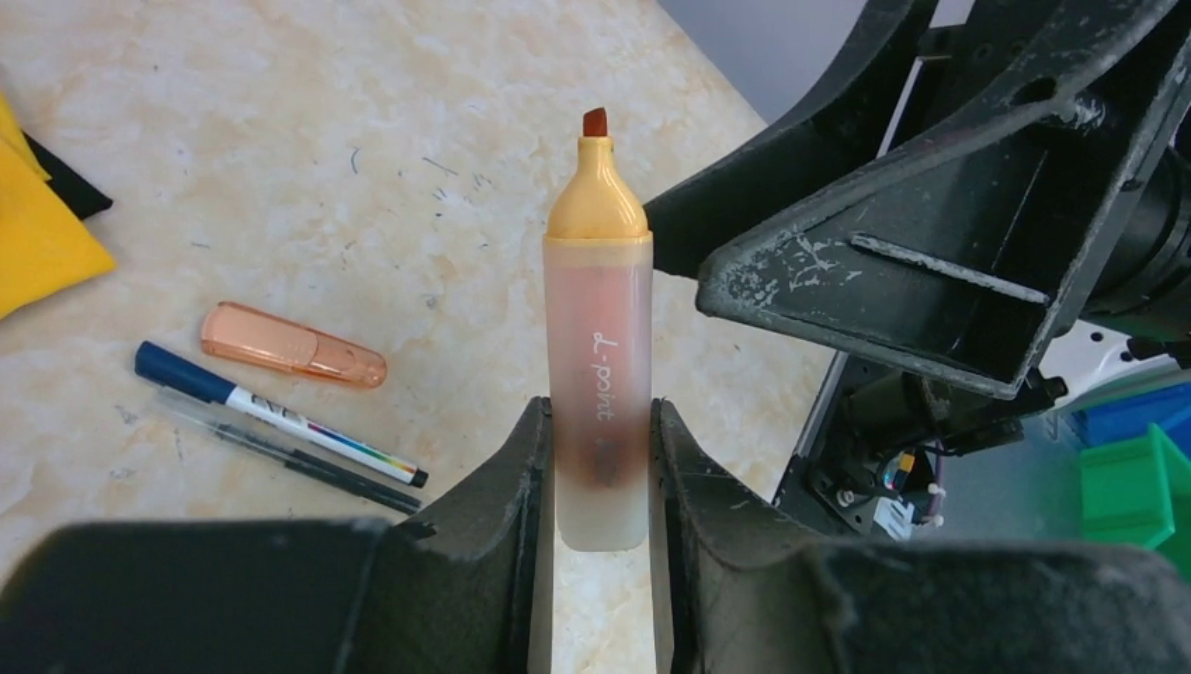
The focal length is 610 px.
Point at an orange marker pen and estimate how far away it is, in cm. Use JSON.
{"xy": [597, 245], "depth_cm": 12.4}
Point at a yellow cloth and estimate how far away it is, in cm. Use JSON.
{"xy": [51, 256], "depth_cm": 24.9}
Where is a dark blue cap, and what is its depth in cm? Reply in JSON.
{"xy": [163, 368], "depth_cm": 26.6}
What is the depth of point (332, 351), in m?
0.305
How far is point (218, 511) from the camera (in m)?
0.265
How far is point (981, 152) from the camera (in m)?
0.131
